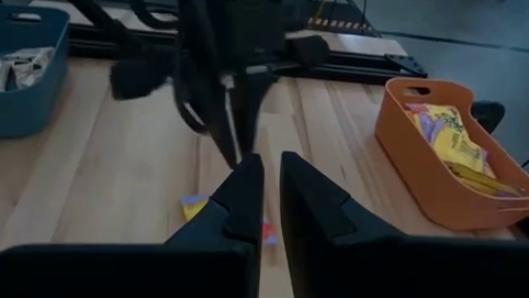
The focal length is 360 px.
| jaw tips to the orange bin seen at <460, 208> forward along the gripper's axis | 0.219 m |
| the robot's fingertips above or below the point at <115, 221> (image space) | above |
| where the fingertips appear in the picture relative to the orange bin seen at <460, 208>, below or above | above |
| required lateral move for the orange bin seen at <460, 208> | right |
